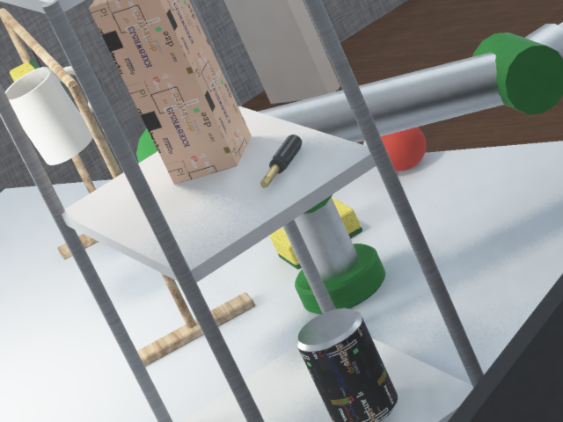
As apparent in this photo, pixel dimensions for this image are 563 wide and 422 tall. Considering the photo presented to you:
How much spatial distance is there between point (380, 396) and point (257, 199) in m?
0.267

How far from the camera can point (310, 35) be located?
516.1 cm

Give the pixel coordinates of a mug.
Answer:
[49,115]

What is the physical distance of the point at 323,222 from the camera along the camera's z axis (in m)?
2.437

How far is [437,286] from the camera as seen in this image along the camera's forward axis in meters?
2.087

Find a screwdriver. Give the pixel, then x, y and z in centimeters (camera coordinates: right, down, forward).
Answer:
(282, 158), at (0.1, -5.2, 207.5)

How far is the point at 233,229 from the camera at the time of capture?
200.4 cm

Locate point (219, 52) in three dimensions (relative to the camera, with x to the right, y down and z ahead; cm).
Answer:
(-15.9, -40.7, 536.2)

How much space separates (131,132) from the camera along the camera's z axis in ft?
17.330

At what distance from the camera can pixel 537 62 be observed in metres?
2.381

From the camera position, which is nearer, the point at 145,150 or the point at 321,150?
the point at 321,150

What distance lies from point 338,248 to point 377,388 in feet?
1.066

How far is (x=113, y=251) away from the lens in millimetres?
2901

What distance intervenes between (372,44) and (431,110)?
10.004ft

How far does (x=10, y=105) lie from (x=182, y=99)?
192mm

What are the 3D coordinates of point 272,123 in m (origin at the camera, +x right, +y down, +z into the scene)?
(-0.010, -0.092, 2.208)

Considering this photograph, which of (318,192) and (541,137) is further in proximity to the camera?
(541,137)

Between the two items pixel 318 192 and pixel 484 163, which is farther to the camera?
pixel 484 163

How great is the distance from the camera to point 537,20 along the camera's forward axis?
5.100 metres
